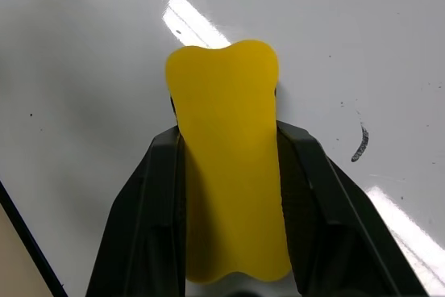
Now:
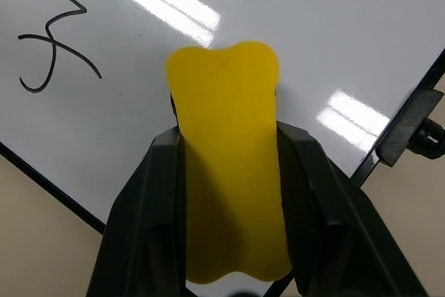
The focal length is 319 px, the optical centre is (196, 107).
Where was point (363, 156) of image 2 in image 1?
out of view
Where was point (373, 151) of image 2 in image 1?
out of view
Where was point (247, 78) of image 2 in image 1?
moved
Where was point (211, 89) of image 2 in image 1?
moved
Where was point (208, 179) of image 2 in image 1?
moved
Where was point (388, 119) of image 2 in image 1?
out of view
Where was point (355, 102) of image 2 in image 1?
out of view
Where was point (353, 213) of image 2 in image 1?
on the gripper
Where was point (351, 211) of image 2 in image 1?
on the gripper
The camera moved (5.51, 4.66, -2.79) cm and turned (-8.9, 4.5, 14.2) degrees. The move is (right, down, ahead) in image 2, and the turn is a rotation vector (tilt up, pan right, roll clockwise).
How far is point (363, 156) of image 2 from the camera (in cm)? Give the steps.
Same point in image 1: out of view, so can't triangulate
Estimated depth: about 12.5 cm
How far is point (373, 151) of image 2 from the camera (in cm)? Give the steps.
Same point in image 1: out of view, so can't triangulate
Estimated depth: about 12.7 cm
